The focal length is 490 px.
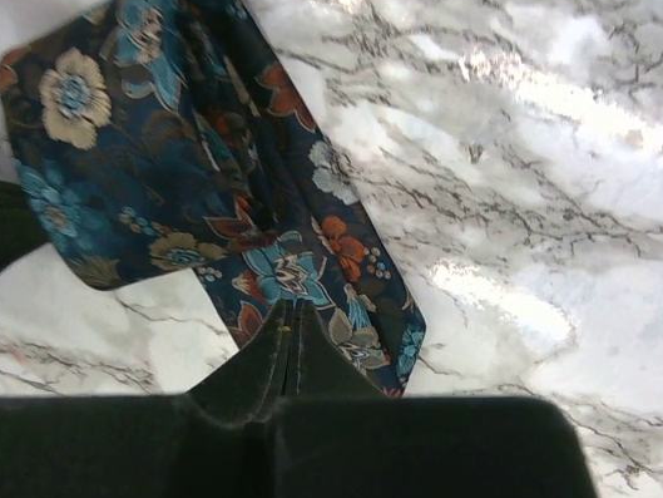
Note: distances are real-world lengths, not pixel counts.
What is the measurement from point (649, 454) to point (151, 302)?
0.744 ft

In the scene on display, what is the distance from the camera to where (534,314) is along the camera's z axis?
0.197 meters

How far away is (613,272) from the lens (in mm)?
188

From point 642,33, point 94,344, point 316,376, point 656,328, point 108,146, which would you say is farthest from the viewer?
point 94,344

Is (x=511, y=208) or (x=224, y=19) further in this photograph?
(x=511, y=208)

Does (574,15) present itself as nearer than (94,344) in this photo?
Yes

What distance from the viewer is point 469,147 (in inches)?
6.97

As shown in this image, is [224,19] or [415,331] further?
[415,331]

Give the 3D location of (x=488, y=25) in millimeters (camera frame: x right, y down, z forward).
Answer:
(52, -73, 162)

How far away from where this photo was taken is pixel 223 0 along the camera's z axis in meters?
0.160

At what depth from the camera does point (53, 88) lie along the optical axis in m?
0.134

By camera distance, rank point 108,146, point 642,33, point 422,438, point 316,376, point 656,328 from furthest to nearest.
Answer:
point 656,328 → point 642,33 → point 108,146 → point 316,376 → point 422,438

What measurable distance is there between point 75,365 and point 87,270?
0.103m

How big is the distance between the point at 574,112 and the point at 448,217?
5.5cm

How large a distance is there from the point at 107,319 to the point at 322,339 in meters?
0.150

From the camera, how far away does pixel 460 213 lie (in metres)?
0.186

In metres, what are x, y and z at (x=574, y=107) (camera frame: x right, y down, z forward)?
(0.083, -0.048, 0.168)

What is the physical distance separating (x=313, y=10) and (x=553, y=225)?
11.5cm

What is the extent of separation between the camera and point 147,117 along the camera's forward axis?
12.7 centimetres

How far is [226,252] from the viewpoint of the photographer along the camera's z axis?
6.07 inches

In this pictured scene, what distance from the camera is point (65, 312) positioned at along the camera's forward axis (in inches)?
8.78

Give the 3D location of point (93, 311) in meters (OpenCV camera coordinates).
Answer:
(-0.109, 0.029, 0.221)

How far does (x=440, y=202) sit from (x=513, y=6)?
0.069 meters
